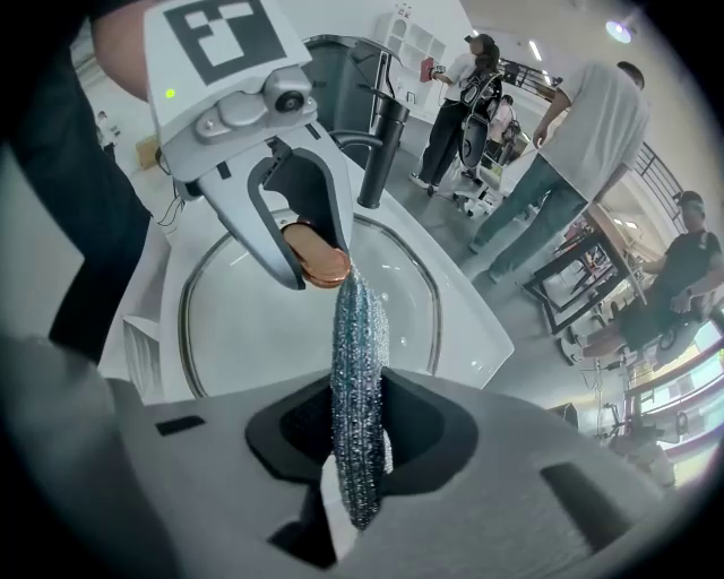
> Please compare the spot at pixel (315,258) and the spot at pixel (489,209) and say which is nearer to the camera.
the spot at pixel (315,258)
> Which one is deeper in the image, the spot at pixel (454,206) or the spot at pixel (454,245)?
the spot at pixel (454,206)
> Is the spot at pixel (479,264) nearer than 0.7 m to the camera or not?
no
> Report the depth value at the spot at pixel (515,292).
approximately 1.14 m
